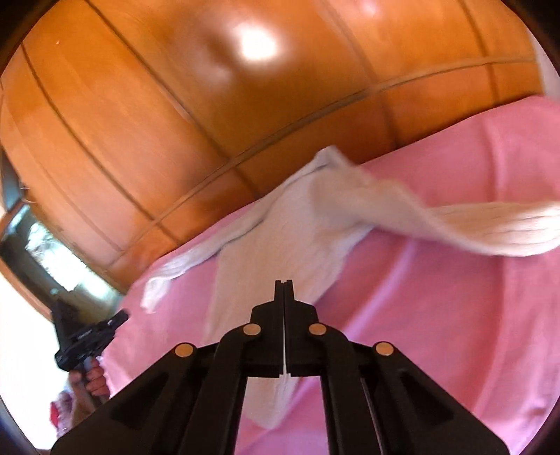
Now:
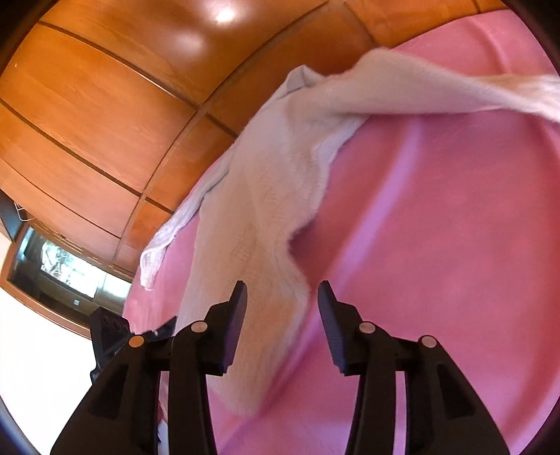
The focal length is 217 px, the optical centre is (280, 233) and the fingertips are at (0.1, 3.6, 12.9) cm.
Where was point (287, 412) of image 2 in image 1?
[297, 426]
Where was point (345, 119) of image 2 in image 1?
[360, 223]
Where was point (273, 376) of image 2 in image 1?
[288, 402]
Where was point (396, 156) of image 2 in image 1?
[391, 268]
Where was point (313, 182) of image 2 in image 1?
[327, 267]
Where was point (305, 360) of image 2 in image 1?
[308, 394]
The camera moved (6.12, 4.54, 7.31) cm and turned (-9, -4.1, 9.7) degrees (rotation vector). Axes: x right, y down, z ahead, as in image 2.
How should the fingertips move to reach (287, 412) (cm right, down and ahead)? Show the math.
In image 1: (297, 426)
Lens distortion: too large to triangulate
Depth ≈ 14.3 cm
Right of the camera ≈ 0.7 cm
Down from the camera ≈ 15.8 cm
From the fingertips = (right, down, depth) − fingertips = (0.7, 15.8, 14.3) − (0.1, 3.6, 12.9) = (0.6, 12.2, 1.4) cm
If I closed now, would that point be between the fingertips? no
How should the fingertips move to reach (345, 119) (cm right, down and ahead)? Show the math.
In image 1: (360, 223)
Lens distortion: too large to triangulate
Depth ≈ 23.9 cm
Right of the camera ≈ 8.3 cm
Down from the camera ≈ -14.4 cm
From the fingertips = (right, down, depth) − fingertips = (8.3, -14.4, 23.9) − (0.1, 3.6, 12.9) = (8.2, -18.0, 11.0) cm
If I closed now, would that point be between the fingertips? no
